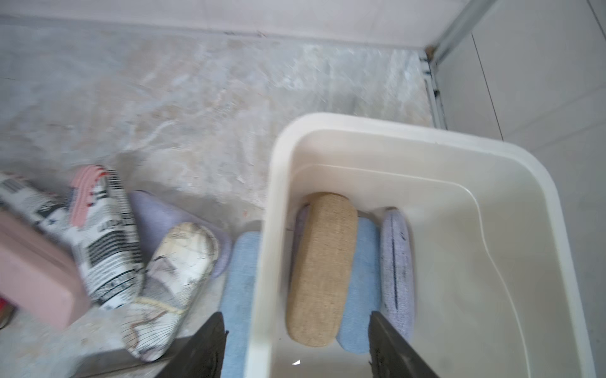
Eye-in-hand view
1. Which one's closer to my fingers, the flag motif located at (101, 235) or the cream-white rectangular plastic storage tub located at (262, 277)?
The cream-white rectangular plastic storage tub.
